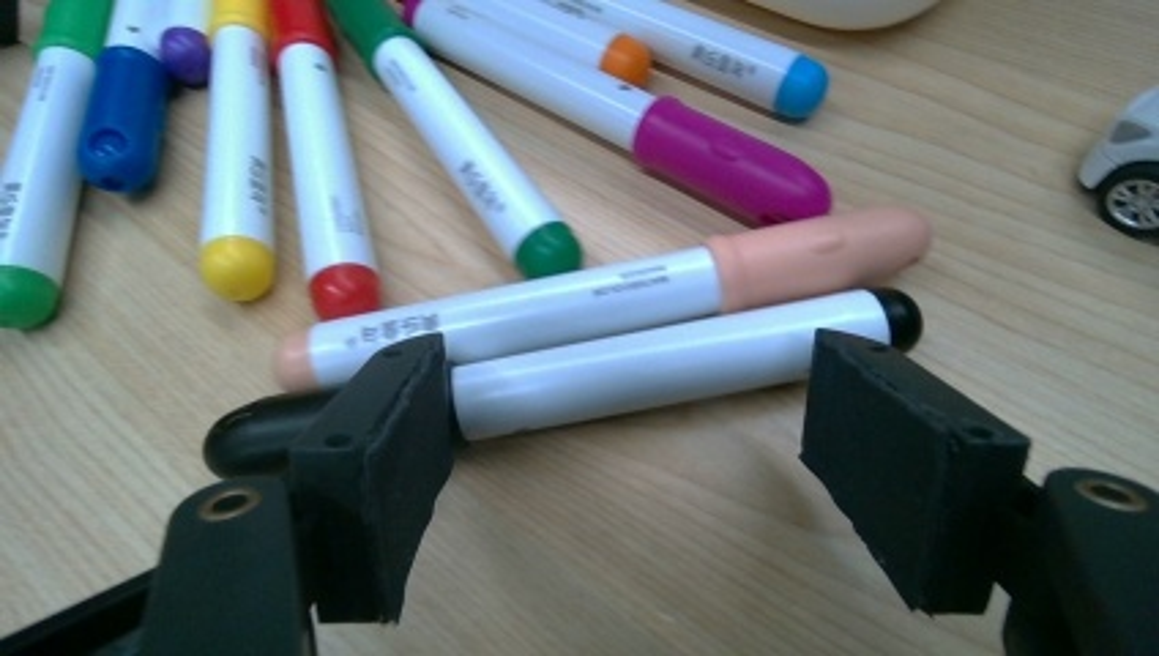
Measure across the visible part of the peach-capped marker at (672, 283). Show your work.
Physical span: about 13.6 cm
Edge pixels: (273, 361), (931, 234)
Span in pixels = sqrt((931 - 273)^2 + (361 - 234)^2) = 670 px
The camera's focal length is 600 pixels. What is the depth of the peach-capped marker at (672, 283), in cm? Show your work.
Depth = focal length * physical span / span in pixels = 600 * 13.6 / 670 = 12.2 cm
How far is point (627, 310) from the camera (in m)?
0.12
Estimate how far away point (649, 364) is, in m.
0.11
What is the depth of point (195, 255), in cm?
14.7
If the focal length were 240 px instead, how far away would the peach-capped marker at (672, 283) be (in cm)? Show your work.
Depth = focal length * physical span / span in pixels = 240 * 13.6 / 670 = 4.9 cm
